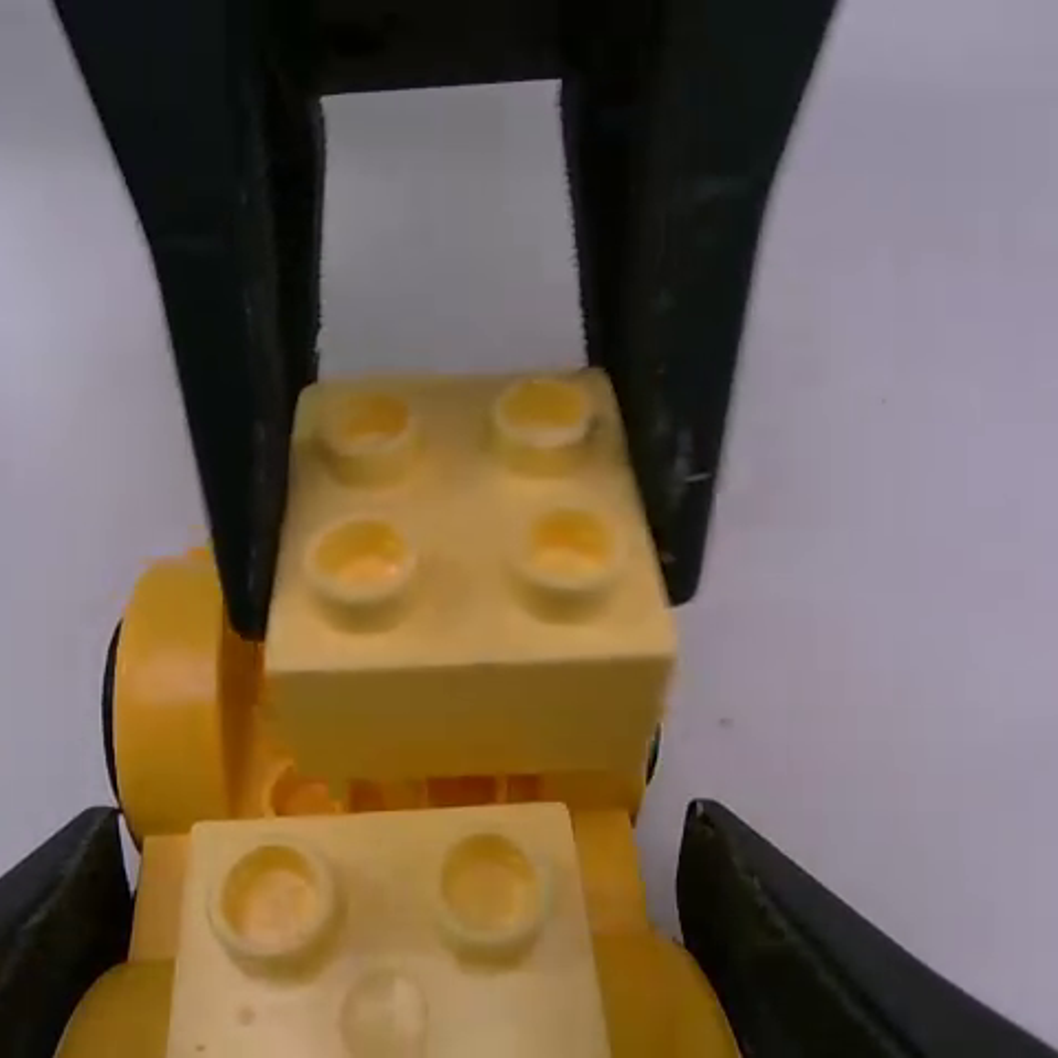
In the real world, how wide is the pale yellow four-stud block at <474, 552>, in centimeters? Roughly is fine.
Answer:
approximately 3 cm
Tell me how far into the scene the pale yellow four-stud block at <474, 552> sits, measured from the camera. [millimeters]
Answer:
approximately 75 mm
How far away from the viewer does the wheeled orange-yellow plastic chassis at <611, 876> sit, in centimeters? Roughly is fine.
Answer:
approximately 8 cm
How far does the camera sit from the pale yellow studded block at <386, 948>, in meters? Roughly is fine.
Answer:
approximately 0.07 m
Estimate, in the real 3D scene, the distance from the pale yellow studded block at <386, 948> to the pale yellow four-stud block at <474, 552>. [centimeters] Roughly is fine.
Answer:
approximately 3 cm
